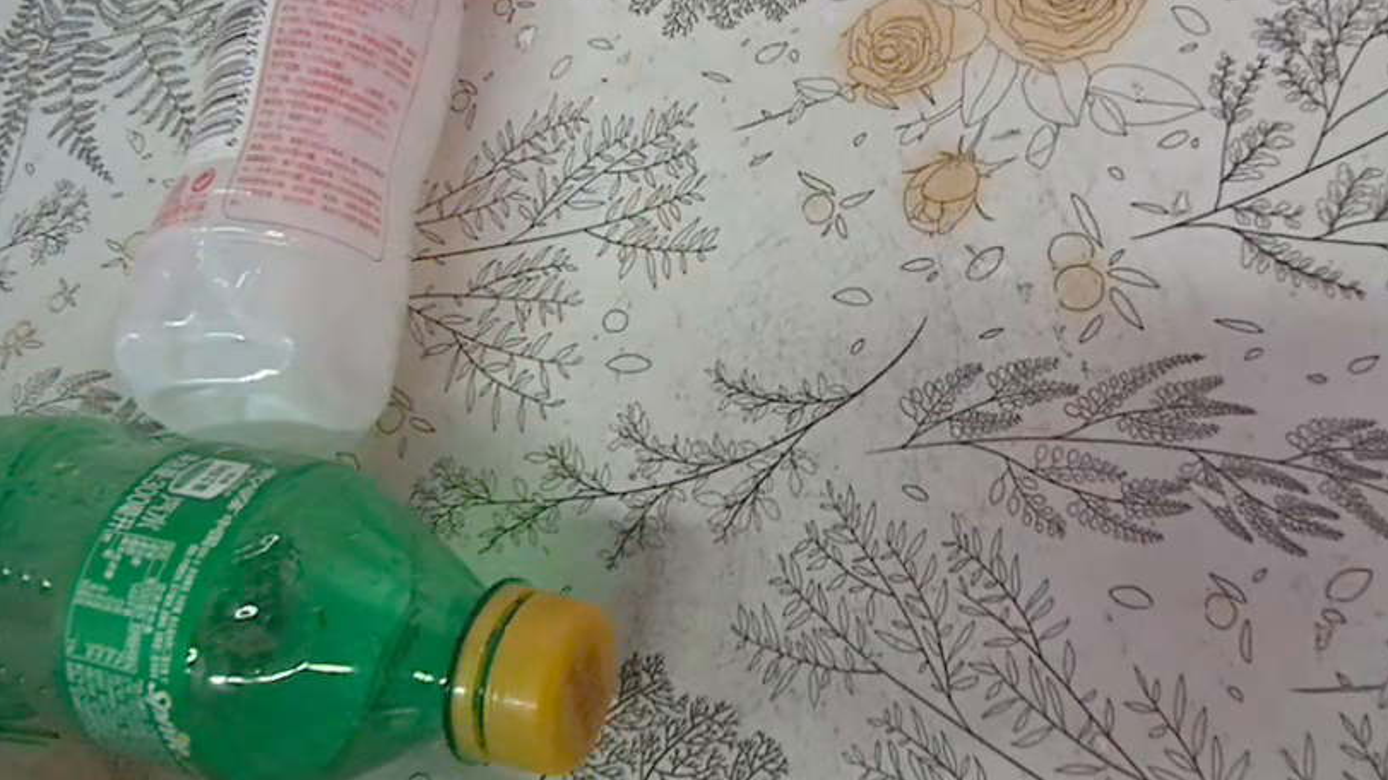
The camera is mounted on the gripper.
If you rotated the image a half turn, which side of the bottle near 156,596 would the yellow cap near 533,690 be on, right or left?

left

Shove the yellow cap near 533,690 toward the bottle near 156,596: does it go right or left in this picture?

left

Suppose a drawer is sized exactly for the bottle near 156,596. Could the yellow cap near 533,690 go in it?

yes

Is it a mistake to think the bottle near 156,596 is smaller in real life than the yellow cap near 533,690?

yes

